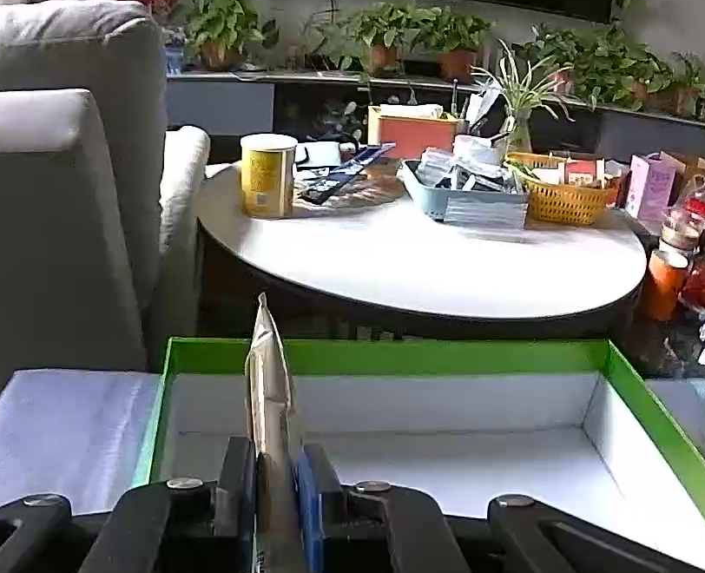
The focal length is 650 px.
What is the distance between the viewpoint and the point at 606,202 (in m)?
1.077

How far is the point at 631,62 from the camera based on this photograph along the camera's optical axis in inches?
97.75

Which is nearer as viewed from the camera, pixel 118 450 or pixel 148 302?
pixel 118 450

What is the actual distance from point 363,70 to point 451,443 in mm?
2243

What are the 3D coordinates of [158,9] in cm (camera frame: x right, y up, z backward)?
(-71.0, 105.9, -223.7)

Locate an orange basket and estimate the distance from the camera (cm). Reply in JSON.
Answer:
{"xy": [566, 197], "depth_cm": 106.4}

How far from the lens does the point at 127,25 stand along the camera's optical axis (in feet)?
1.745

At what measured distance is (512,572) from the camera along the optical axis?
83mm

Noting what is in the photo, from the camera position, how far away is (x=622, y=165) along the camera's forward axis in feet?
8.431

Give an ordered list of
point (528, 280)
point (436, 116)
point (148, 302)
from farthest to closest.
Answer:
point (436, 116), point (528, 280), point (148, 302)

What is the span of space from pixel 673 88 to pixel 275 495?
2990mm

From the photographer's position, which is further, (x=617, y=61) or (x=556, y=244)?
(x=617, y=61)

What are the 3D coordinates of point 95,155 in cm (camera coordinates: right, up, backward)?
(-20.2, 10.6, -48.2)

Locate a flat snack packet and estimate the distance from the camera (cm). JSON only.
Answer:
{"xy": [268, 392], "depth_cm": 15.6}

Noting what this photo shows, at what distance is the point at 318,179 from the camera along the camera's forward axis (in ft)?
3.585

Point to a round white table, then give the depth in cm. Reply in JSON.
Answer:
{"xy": [427, 262], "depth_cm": 89.2}

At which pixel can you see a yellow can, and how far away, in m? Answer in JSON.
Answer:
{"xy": [268, 175], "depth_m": 0.972}

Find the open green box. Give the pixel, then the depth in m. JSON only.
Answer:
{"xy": [653, 410], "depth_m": 0.347}

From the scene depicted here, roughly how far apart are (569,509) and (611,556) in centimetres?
30.4

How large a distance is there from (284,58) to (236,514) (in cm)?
252.6

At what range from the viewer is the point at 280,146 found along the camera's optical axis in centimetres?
96.6

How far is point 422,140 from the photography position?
50.56 inches
